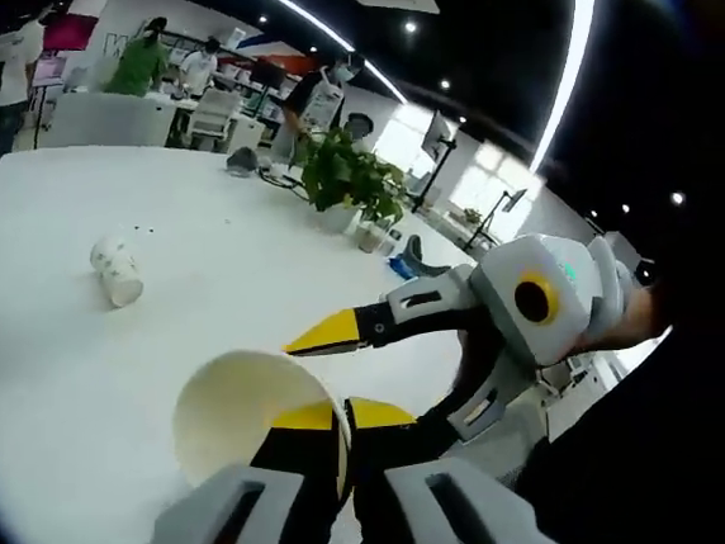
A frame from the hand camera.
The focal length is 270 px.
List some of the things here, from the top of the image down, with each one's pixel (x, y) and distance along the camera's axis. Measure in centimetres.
black monitor: [266, 74], 297.8 cm
white office chair: [211, 121], 229.6 cm
black monitor: [437, 135], 191.3 cm
green potted plant: [337, 176], 71.6 cm
green potted plant: [469, 217], 387.4 cm
blue and gray object: [410, 264], 83.0 cm

